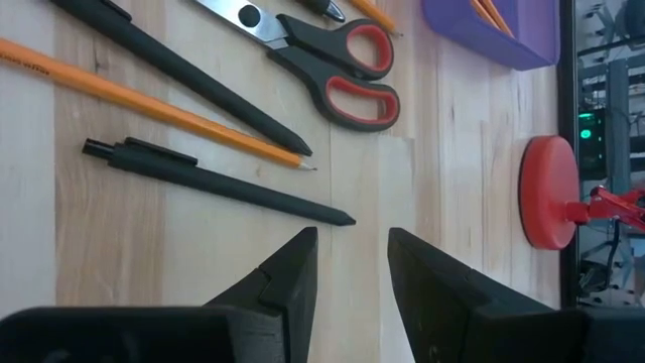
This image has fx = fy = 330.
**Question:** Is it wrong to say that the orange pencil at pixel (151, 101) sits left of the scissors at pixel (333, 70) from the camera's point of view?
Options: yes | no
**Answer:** no

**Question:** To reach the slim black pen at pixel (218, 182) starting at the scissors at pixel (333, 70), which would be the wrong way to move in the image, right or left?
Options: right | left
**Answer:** right

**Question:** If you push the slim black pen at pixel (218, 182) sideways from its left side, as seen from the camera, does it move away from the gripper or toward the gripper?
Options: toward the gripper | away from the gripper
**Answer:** toward the gripper

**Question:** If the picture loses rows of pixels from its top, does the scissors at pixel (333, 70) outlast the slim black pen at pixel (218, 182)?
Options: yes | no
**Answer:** no

